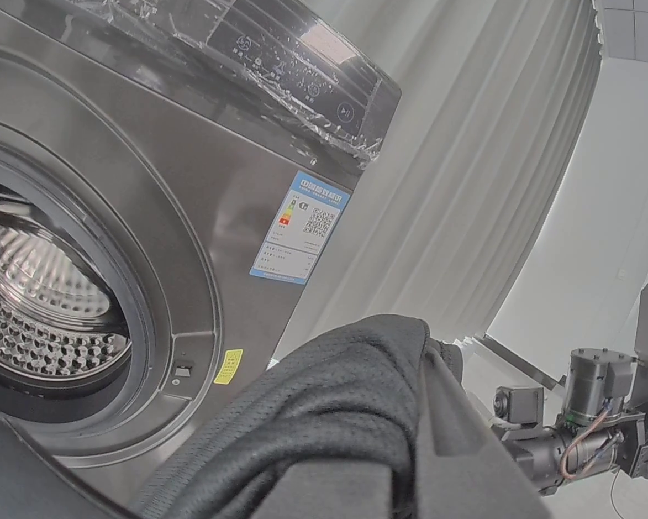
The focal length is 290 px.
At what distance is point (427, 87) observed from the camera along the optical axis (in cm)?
76.2

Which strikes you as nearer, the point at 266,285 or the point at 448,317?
the point at 266,285

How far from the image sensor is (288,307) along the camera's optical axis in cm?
32.6

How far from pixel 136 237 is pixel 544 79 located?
1.791 meters

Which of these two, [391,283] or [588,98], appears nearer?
[391,283]

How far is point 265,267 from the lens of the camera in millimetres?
287

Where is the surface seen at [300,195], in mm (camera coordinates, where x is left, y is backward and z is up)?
(23, -265, 58)

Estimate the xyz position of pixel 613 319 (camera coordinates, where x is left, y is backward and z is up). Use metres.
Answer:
(-2.087, -1.476, -0.591)

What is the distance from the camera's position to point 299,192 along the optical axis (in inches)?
10.36

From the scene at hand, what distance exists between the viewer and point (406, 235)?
1006 millimetres

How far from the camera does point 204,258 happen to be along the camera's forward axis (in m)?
0.257

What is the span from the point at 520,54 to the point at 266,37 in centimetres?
131.8

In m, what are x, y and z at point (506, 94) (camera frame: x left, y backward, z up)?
(-0.765, -0.920, 0.695)

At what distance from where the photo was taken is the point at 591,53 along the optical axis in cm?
123.2

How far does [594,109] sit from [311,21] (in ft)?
9.536

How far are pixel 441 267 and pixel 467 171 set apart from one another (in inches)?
18.80

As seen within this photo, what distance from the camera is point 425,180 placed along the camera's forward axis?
0.948 metres

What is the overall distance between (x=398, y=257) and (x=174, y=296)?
0.870m

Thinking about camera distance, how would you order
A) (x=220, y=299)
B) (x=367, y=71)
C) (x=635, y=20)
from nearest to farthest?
(x=367, y=71) < (x=220, y=299) < (x=635, y=20)

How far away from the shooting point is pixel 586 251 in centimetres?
164.4

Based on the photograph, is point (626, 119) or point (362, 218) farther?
point (626, 119)

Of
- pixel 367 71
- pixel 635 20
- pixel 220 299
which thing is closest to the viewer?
pixel 367 71

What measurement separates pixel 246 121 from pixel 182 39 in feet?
0.255
